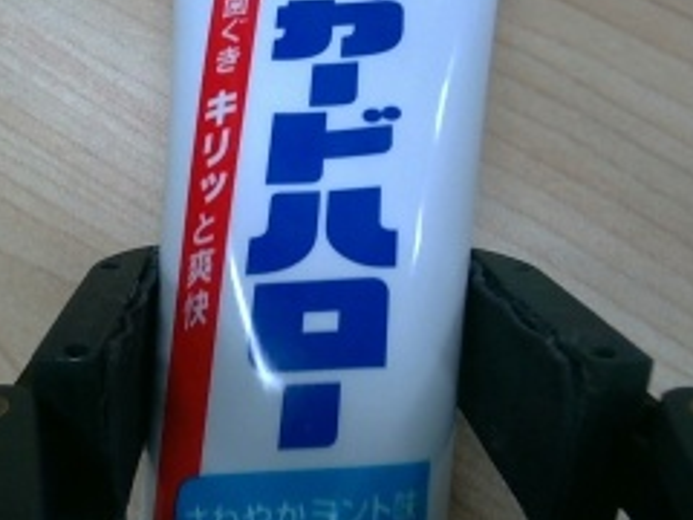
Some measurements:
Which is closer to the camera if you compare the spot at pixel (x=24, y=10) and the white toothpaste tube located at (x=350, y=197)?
the white toothpaste tube located at (x=350, y=197)

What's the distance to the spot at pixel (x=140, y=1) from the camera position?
roughly 11.7 cm

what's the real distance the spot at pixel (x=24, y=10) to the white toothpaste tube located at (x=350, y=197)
roughly 8.0 cm

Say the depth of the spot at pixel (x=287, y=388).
roughly 6.8 cm

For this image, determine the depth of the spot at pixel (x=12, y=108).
roughly 11.1 cm

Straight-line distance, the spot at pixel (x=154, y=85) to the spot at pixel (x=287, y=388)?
roughly 7.3 cm

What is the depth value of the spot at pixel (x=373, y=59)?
roughly 9.5 cm

